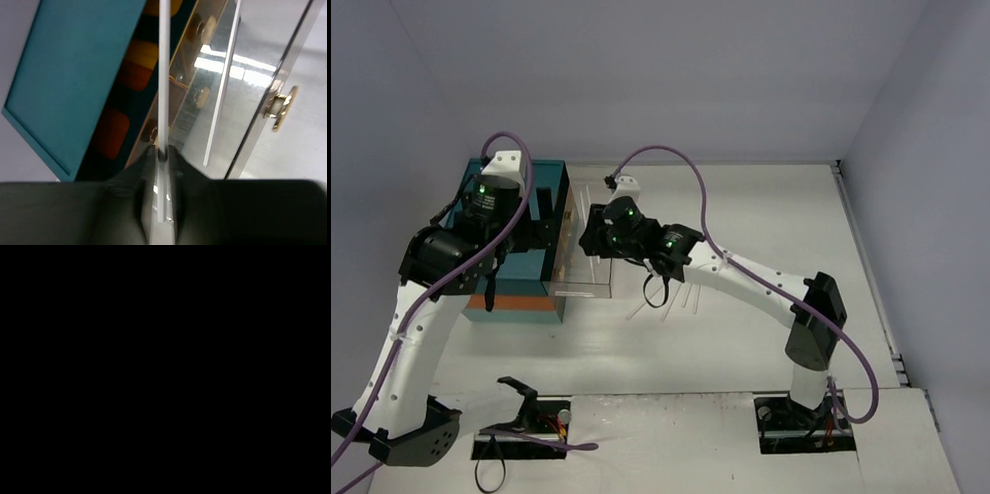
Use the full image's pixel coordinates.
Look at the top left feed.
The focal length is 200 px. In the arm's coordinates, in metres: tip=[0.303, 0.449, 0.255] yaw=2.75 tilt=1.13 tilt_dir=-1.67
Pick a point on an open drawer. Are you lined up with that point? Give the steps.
Open drawer: pixel (245, 76)
Where the gripper would land if it went straight down: (161, 149)
Gap right in the picture ~ 0.027 m
Gap up in the picture ~ 0.140 m
Picture right, in the arm's axes = (cos(yaw), sin(yaw)) = (cos(2.75), sin(2.75)) = (-0.924, 0.382)
Picture up, in the arm's axes = (-sin(yaw), cos(yaw)) = (-0.382, -0.924)
Move = gap right * picture right + gap up * picture up = 0.027 * (-0.924, 0.382) + 0.140 * (-0.382, -0.924) = (-0.078, -0.119) m
New position = tip + move = (0.303, 0.449) + (-0.078, -0.119) = (0.225, 0.330) m
Length of the move = sqrt((-0.078)**2 + (-0.119)**2) = 0.142 m
Lined up (within 0.02 m)? 0.142 >= 0.02, so no
